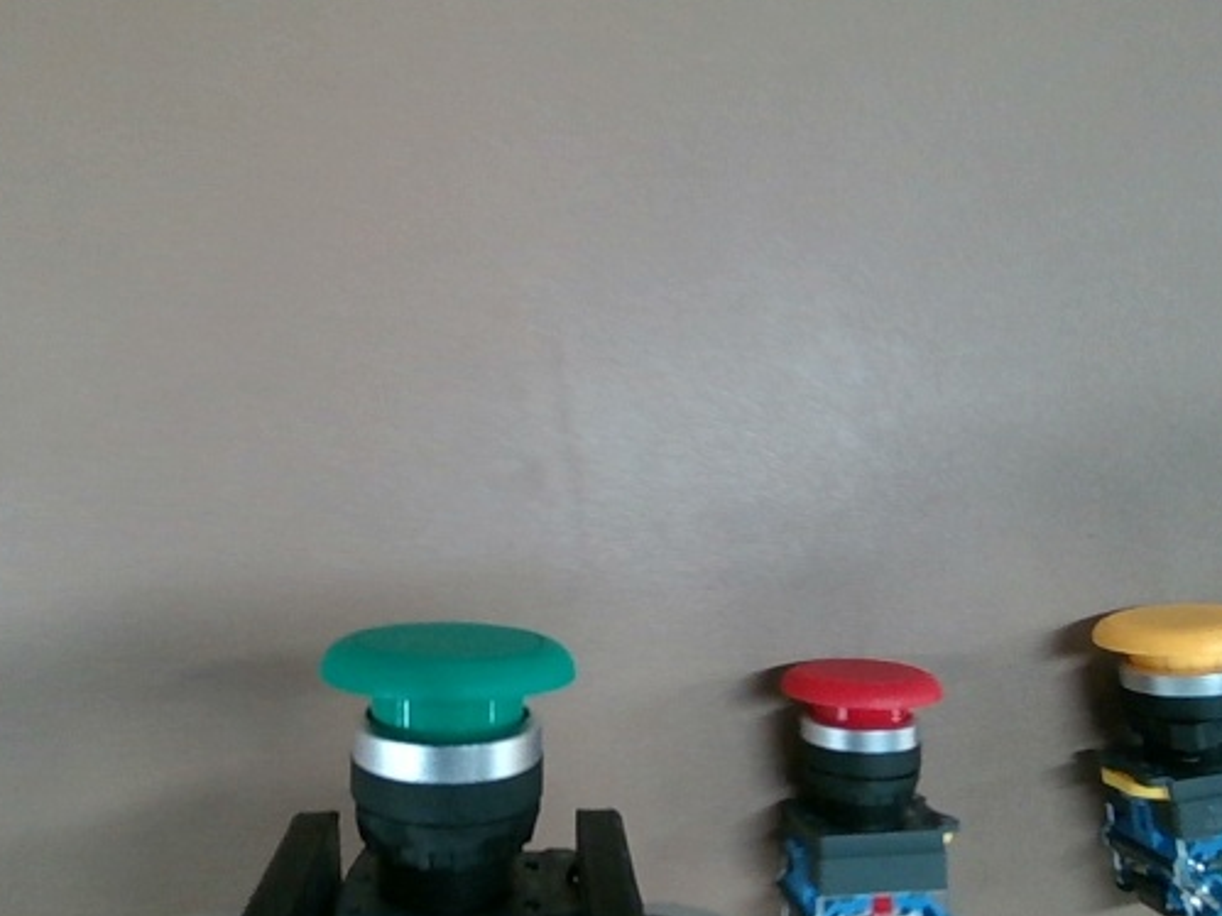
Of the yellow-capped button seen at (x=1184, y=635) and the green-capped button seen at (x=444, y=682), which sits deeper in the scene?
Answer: The yellow-capped button
